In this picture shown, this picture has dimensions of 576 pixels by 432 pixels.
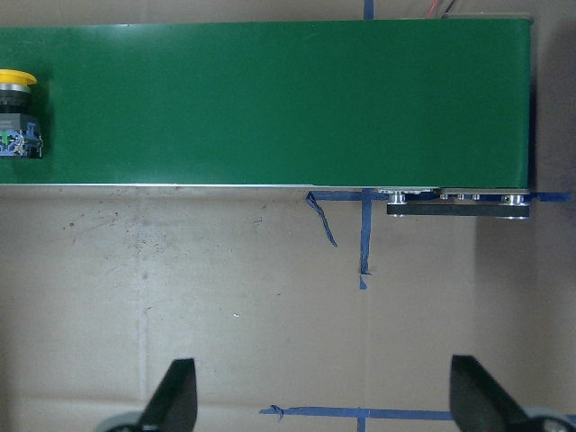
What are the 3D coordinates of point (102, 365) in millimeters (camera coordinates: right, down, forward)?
(-220, 176, 478)

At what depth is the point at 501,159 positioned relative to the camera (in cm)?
37.2

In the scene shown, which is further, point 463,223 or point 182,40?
point 463,223

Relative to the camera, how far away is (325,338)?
0.46 meters

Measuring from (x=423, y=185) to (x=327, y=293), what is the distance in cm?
16.2

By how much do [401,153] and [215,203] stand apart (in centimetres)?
20.8

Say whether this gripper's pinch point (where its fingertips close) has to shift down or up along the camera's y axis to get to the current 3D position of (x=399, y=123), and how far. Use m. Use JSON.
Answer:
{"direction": "up", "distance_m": 0.141}

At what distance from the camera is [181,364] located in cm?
13.8

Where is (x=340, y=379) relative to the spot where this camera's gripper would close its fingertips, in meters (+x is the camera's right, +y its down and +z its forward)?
(0.042, 0.125, 0.302)

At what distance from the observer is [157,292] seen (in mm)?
470

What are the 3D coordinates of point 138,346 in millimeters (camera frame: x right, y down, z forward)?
(-177, 152, 474)

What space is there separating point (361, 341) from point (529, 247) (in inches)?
8.15

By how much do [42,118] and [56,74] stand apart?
0.144 feet

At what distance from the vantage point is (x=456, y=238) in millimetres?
448

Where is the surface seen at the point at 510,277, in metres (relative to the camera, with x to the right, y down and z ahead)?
(0.234, 0.069, 0.446)

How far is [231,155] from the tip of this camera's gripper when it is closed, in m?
0.26

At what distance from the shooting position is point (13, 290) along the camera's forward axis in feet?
1.57

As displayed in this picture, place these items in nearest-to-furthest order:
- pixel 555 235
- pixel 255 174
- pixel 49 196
pixel 255 174, pixel 555 235, pixel 49 196

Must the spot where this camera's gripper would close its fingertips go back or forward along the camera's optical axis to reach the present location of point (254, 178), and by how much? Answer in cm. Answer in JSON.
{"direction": "forward", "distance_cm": 22.5}

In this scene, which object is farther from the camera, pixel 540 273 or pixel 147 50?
pixel 540 273

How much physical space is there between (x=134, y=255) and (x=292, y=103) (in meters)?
0.25

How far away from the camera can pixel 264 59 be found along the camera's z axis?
381mm

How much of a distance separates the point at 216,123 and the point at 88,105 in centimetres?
12.3

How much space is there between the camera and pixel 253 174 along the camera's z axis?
1.261 ft

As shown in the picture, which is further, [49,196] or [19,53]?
[49,196]

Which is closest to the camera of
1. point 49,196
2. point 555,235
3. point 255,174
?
point 255,174

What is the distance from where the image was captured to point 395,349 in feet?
1.50
